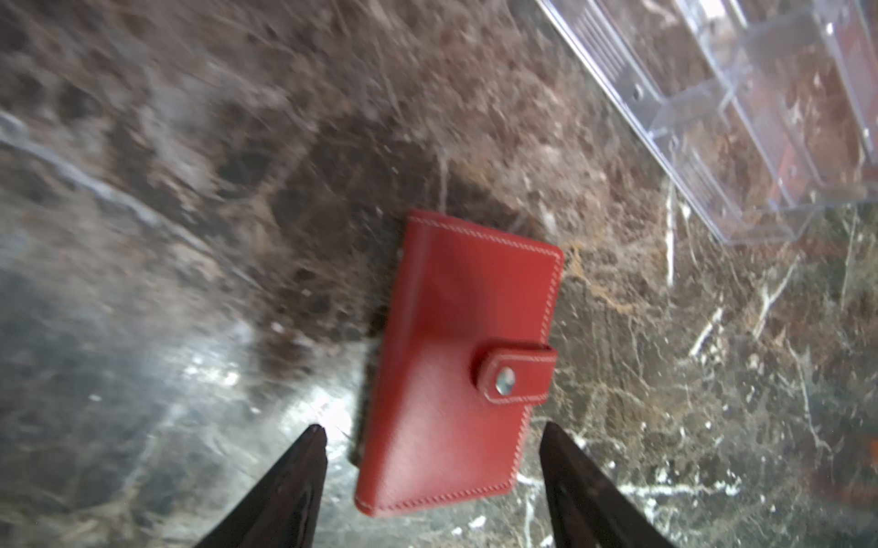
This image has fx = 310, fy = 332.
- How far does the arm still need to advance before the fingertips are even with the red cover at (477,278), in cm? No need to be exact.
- The red cover at (477,278) is 4 cm ahead.
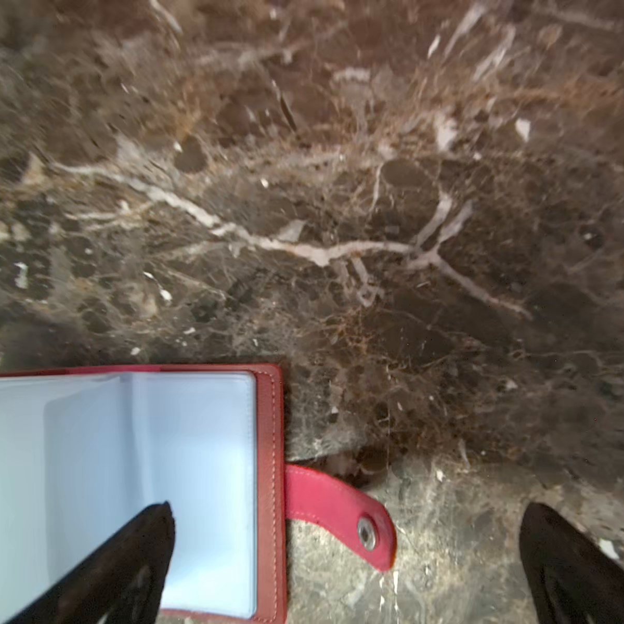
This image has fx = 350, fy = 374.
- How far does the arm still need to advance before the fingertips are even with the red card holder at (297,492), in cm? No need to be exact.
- The red card holder at (297,492) is 4 cm ahead.
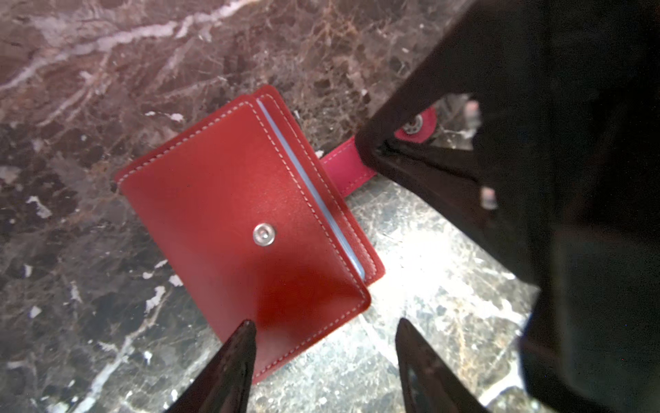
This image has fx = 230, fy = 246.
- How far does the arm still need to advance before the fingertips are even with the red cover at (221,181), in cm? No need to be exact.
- The red cover at (221,181) is 3 cm ahead.
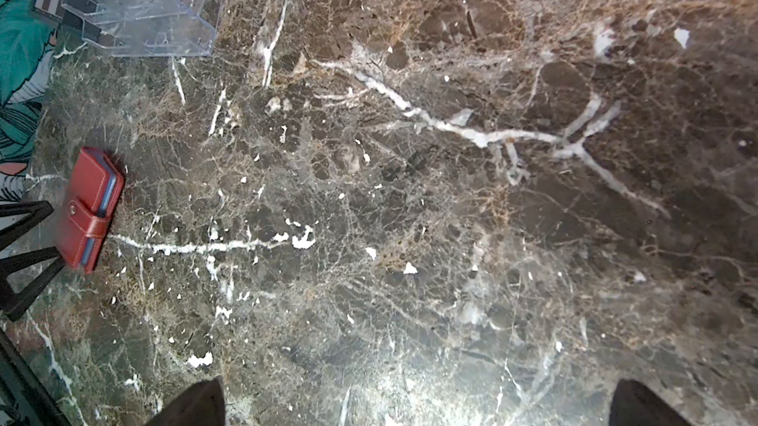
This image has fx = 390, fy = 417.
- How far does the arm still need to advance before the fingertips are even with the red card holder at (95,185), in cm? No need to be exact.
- The red card holder at (95,185) is 29 cm ahead.
